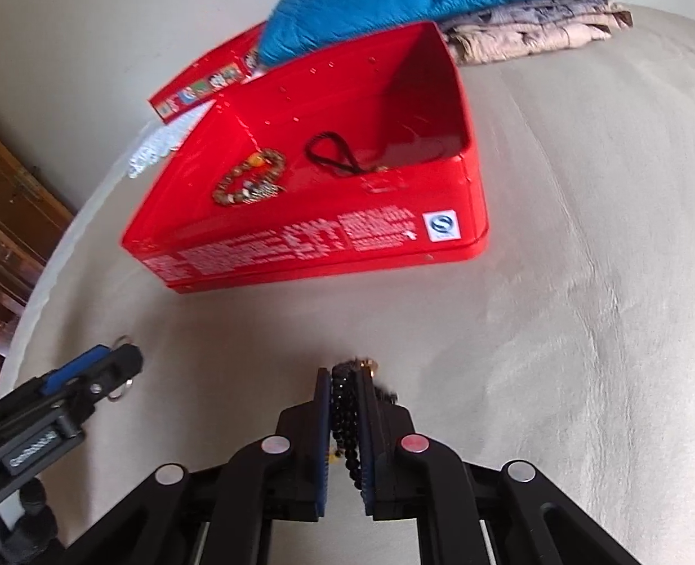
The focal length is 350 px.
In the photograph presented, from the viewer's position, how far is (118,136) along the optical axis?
0.876 meters

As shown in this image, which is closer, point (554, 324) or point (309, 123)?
point (554, 324)

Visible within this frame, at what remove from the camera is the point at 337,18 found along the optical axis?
332 millimetres

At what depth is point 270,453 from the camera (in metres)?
0.070

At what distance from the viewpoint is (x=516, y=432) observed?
0.123 metres

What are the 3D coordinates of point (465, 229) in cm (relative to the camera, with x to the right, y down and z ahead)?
(5.8, -2.6, 16.1)

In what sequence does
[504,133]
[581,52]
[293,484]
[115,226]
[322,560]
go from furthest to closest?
[115,226] → [581,52] → [504,133] → [322,560] → [293,484]

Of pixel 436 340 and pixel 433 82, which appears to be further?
pixel 433 82

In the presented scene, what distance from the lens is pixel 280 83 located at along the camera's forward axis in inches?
12.66

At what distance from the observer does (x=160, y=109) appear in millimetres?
521

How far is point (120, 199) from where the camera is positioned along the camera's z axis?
495mm

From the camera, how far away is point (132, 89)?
0.725m

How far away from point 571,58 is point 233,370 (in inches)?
16.69

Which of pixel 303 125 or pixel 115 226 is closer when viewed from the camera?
pixel 303 125

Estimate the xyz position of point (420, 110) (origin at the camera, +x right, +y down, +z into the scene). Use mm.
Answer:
(66, -154, 278)

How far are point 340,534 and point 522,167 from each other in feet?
0.765

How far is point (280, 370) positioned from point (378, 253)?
0.276ft

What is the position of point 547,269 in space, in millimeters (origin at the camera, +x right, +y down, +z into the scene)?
(102, -7, 156)

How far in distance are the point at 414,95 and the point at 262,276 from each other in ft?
0.744

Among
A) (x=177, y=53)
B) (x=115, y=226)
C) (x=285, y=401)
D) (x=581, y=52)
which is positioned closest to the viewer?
(x=285, y=401)

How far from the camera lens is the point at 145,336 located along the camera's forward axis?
0.253m

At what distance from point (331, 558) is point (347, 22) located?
483 mm

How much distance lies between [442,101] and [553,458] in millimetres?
287
